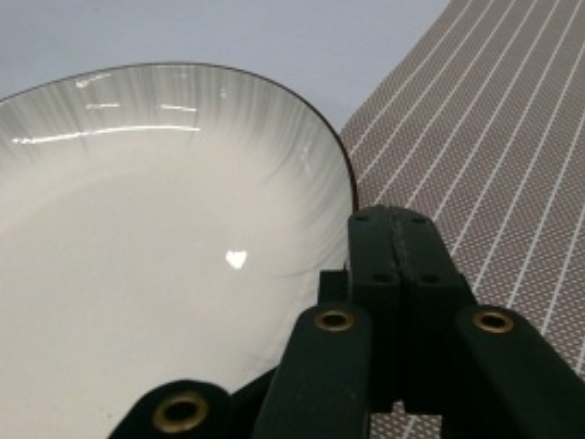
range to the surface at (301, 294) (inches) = 6.4
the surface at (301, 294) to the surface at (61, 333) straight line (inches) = 3.4
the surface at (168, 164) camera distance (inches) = 8.6
